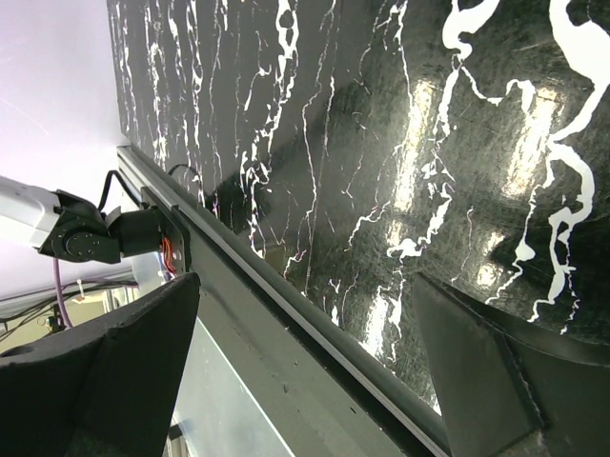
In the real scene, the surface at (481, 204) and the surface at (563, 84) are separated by five centimetres, point to point.
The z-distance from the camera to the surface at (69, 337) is eight centimetres.
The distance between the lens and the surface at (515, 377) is eight centimetres.
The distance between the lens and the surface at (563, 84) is twelve centimetres.
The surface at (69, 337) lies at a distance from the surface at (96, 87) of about seventy-three centimetres.
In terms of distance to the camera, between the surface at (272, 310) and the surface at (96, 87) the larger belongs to the surface at (96, 87).
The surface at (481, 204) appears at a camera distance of fifteen centimetres.
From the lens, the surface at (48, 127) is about sixty-six centimetres away.
